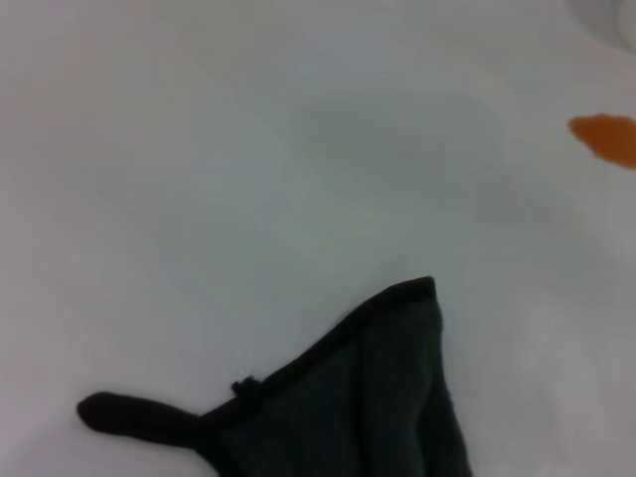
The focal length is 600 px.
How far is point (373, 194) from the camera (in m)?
0.29
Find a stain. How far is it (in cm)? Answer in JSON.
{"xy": [608, 137], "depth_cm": 31.7}
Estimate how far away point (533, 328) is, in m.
0.26
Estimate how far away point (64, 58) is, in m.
0.31
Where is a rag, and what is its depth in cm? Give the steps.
Position in the image: (368, 398)
Edge pixels: (133, 438), (445, 377)
Size in pixels = √((445 - 133)² + (438 - 377)²) = 318 px
True size ≈ 12.3 cm
Distance = focal length × true size / size in pixels = 600 × 12.3 / 318 = 23.2 cm
